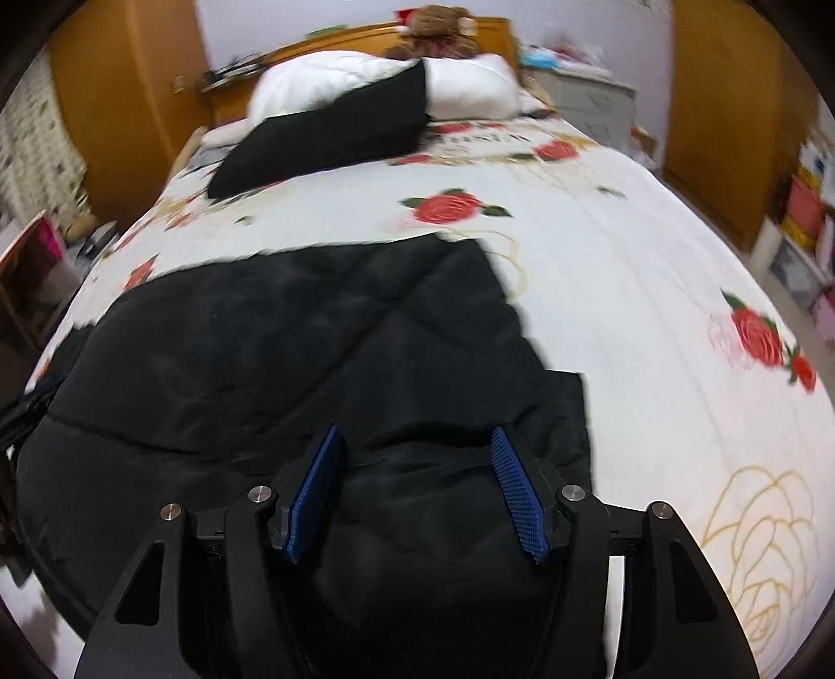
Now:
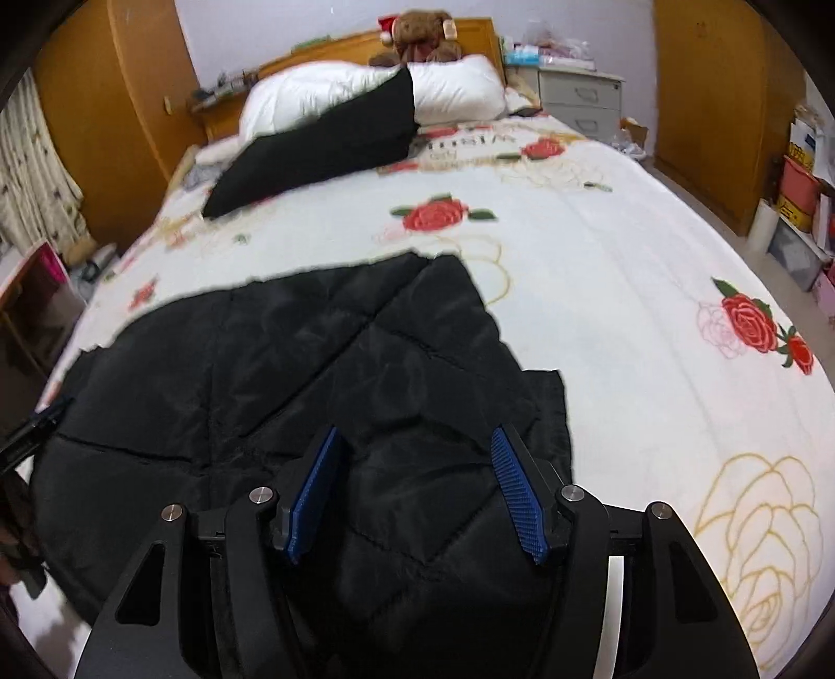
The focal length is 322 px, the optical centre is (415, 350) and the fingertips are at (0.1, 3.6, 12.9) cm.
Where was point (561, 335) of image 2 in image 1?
[564, 335]
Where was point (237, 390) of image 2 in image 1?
[243, 380]
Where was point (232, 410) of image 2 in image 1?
[237, 402]
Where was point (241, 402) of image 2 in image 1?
[247, 394]
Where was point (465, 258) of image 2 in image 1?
[484, 250]
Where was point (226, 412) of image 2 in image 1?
[230, 404]
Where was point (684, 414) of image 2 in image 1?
[692, 422]
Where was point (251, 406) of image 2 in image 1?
[258, 398]
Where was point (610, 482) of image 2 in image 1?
[617, 485]
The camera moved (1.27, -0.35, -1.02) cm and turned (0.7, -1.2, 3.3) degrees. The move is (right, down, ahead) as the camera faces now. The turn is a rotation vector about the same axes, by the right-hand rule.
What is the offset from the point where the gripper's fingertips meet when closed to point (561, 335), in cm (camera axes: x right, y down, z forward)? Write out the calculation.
Same point in image 1: (564, 335)
Lens distortion: too large to triangulate
Depth by eye ≈ 22.9 cm
Right of the camera ≈ 11.2 cm
Down from the camera ≈ -1.2 cm
Offset = (right, down, depth) − fingertips = (11.2, -1.2, 22.9) − (0.1, 3.6, 12.9) = (11.1, -4.8, 10.0) cm
If I closed now, would that point be between the fingertips? no
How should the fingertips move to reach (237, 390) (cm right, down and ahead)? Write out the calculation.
Same point in image 1: (243, 380)
Lens distortion: too large to triangulate
Depth by eye ≈ 14.2 cm
Right of the camera ≈ -8.9 cm
Down from the camera ≈ 2.0 cm
Offset = (right, down, depth) − fingertips = (-8.9, 2.0, 14.2) − (0.1, 3.6, 12.9) = (-9.0, -1.6, 1.3) cm
If I closed now, would that point be between the fingertips? no
